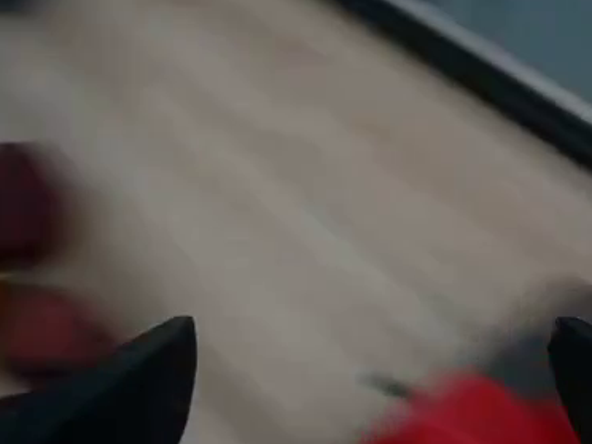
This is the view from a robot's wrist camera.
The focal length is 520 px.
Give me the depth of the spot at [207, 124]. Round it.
16 in
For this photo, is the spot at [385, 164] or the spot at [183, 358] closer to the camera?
the spot at [183, 358]
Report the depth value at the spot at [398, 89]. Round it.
15 in
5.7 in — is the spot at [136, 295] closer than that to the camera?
no
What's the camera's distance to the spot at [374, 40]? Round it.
15 in
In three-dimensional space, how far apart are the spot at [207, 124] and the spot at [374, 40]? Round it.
6 in
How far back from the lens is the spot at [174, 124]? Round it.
16 in
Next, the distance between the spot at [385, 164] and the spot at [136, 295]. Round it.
8 in
